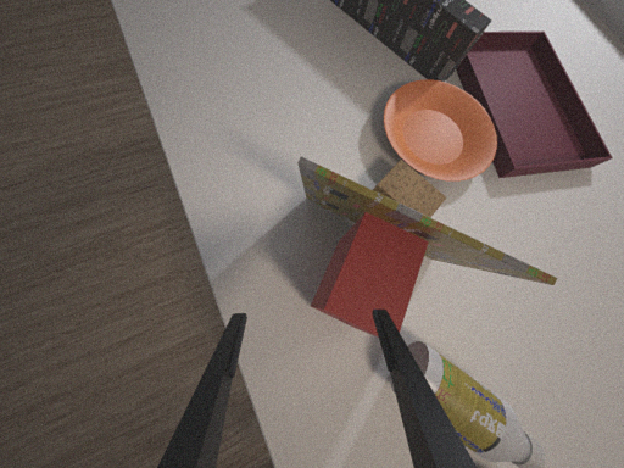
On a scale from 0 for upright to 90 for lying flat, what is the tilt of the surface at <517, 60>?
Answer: 90°
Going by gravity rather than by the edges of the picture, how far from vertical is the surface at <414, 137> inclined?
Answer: 90°
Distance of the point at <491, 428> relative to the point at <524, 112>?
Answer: 43 cm
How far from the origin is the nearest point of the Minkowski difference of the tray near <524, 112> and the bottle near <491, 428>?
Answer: 26 cm
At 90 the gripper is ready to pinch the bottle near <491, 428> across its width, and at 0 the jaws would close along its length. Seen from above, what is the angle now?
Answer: 37°
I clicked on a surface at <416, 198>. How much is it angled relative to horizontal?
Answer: 0°
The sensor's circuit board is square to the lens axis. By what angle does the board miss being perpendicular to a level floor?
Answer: 73°
